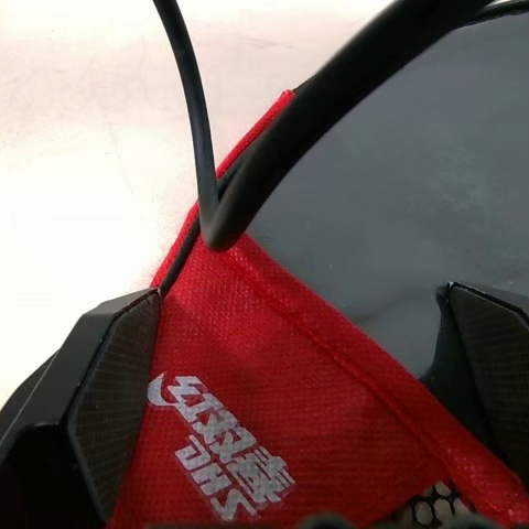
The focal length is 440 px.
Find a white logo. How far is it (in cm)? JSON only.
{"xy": [223, 457], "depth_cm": 8.3}
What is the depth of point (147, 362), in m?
0.089
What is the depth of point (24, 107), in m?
0.159
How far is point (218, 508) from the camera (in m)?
0.078
